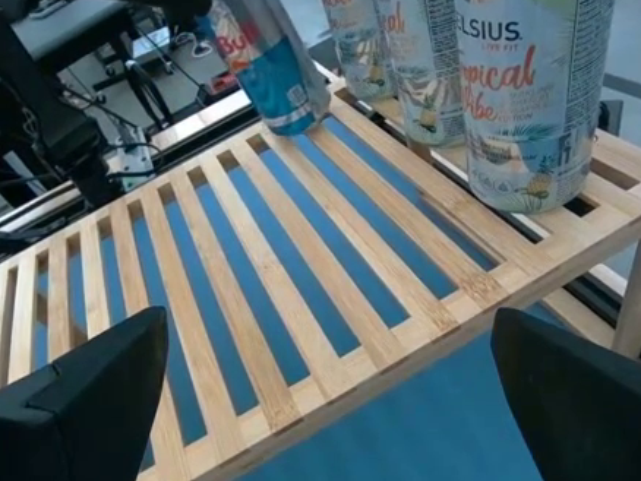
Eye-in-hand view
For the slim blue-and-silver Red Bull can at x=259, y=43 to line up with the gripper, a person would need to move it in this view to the right.
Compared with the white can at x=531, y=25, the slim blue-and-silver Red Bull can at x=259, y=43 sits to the left in the photo.
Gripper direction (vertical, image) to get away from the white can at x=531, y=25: down.
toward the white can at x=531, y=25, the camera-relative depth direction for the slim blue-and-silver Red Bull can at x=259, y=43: closer
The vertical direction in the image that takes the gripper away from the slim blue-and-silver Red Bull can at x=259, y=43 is down.
